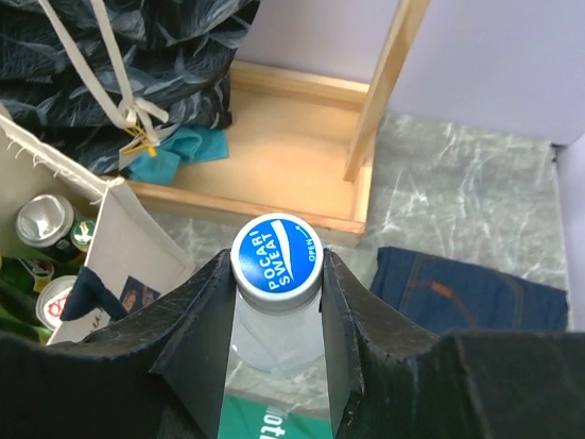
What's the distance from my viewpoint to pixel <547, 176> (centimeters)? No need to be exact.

63cm

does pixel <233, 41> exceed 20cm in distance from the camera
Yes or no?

yes

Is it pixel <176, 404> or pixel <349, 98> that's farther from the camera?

pixel <349, 98>

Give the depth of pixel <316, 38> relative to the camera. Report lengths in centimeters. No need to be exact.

56cm

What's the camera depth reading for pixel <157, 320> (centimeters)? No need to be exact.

9cm

